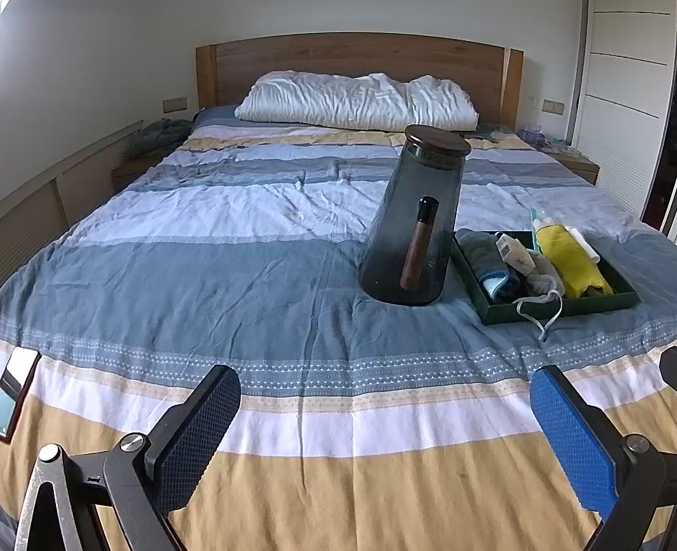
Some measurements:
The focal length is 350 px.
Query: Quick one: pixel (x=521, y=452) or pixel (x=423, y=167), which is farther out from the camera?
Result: It's pixel (x=423, y=167).
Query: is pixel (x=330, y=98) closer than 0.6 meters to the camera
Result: No.
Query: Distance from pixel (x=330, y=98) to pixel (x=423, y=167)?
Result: Somewhere around 1.15 meters.
